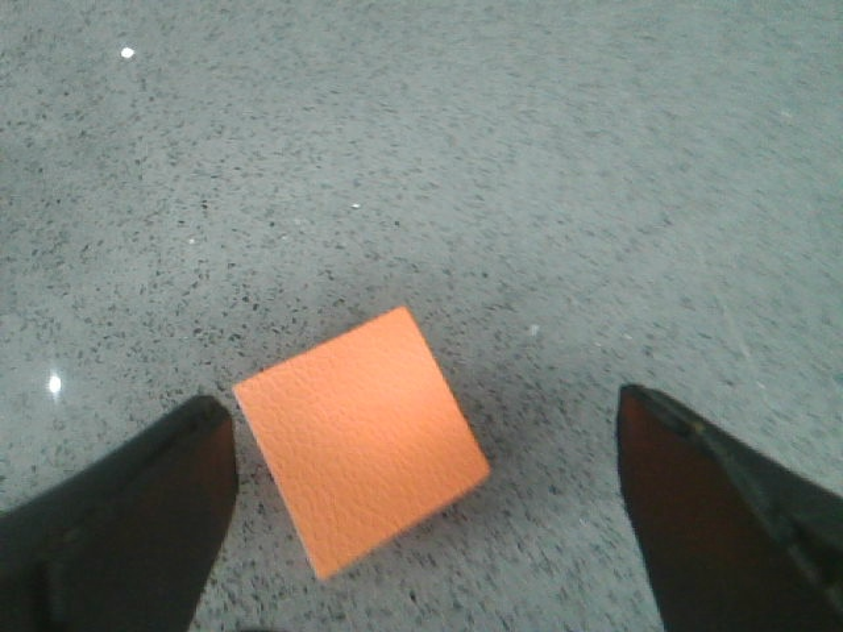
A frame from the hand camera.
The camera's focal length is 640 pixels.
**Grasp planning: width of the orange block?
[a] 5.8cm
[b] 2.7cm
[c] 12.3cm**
a

